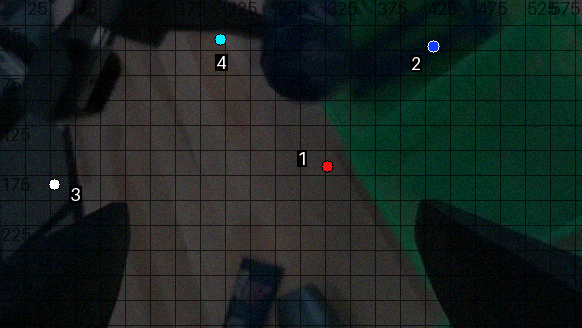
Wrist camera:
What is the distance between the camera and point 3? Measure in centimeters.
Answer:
220.4 cm
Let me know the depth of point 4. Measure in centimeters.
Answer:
50.3 cm
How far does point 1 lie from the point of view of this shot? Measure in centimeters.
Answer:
38.7 cm
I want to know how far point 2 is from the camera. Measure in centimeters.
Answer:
34.8 cm
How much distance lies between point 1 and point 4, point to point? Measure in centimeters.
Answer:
21.3 cm
